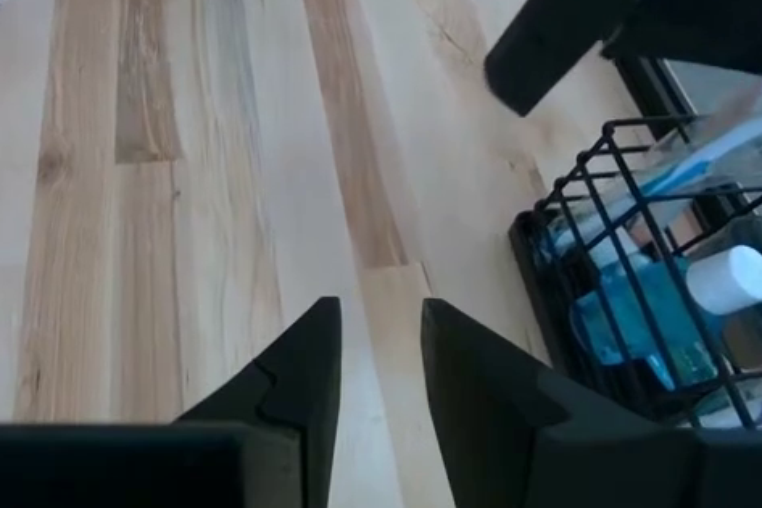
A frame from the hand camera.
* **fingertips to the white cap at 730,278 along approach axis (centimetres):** 8.5
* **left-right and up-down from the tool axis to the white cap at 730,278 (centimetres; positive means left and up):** -14.3, -3.2
